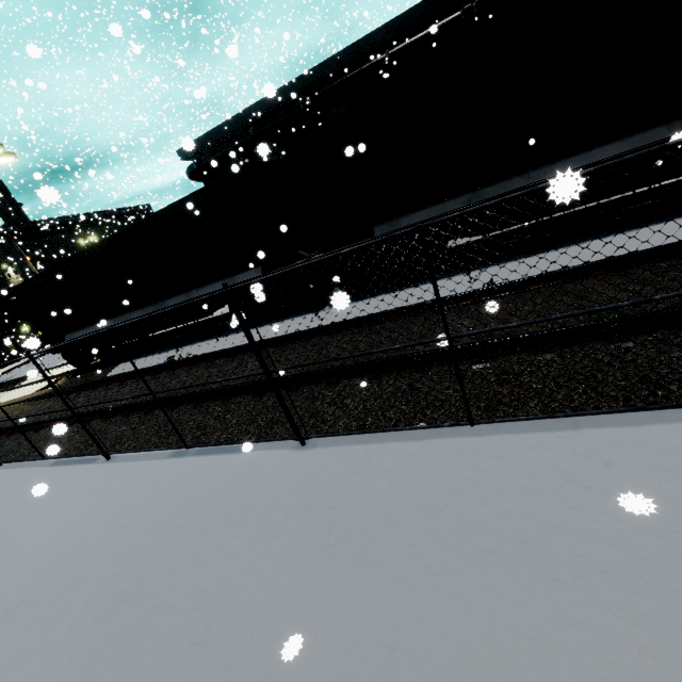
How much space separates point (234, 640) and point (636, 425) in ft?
12.5

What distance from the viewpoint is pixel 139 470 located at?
5.32 meters

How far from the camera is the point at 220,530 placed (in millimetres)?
3613

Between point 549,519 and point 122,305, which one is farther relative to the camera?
point 122,305

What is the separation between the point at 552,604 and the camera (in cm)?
231

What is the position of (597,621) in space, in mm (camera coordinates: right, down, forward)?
(1615, 1769, 2148)

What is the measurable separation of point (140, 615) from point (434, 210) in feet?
26.2

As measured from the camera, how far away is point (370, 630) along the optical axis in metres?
2.55

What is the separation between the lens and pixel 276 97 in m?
22.8

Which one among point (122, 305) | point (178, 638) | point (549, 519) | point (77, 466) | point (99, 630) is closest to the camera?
point (549, 519)

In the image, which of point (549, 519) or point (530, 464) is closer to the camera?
point (549, 519)

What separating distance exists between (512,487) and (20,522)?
6.89m

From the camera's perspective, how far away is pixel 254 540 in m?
3.36

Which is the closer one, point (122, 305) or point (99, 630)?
point (99, 630)

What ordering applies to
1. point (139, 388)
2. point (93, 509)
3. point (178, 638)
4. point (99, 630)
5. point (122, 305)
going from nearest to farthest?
point (178, 638) < point (99, 630) < point (93, 509) < point (139, 388) < point (122, 305)

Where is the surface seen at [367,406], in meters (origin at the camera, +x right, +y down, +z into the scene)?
(0.34, 0.86, 4.50)

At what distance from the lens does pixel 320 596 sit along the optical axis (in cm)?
290

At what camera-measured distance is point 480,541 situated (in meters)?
2.82

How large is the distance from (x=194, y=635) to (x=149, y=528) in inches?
60.2

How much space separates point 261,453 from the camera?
4531 millimetres

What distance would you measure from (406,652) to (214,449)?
11.9ft

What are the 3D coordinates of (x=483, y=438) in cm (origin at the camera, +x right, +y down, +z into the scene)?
(143, 98, 342)

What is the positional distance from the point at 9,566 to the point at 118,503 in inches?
52.3
